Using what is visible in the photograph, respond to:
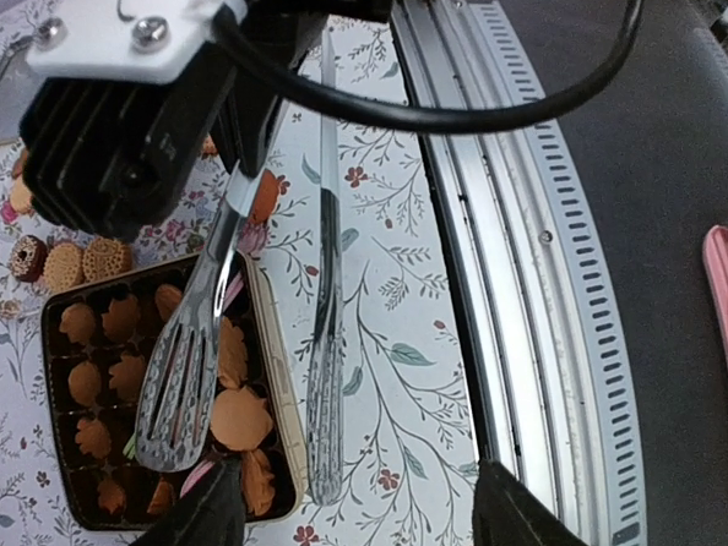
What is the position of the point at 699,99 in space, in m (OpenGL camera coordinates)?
(0.406, 0.209, -0.363)

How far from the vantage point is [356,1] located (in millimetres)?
106

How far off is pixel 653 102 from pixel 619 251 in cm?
20.0

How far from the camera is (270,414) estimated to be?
0.242 meters

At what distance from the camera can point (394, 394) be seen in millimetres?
293

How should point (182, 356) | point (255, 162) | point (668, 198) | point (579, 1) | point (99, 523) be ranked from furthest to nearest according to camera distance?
point (579, 1) → point (668, 198) → point (99, 523) → point (255, 162) → point (182, 356)

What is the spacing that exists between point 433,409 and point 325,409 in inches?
3.07

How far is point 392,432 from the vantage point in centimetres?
28.6

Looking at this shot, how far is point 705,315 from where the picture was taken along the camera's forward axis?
0.301m

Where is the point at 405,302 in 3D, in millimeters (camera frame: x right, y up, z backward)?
(30, -22, -309)

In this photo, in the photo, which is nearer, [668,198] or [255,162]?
[255,162]

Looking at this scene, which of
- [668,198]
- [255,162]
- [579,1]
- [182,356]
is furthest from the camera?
[579,1]

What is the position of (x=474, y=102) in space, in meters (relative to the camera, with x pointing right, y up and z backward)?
(0.102, 0.156, -0.352)

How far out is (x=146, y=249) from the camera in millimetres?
318

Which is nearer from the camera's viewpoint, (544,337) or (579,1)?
(544,337)

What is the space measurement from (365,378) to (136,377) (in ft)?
0.541

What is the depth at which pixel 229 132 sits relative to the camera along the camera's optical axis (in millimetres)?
155

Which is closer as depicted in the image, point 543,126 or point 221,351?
point 221,351

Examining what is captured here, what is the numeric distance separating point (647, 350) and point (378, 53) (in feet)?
1.207

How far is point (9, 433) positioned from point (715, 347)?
0.674m

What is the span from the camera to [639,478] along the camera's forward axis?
268 millimetres

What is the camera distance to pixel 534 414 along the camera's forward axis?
28.6 cm

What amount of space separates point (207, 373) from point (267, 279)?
0.166 meters
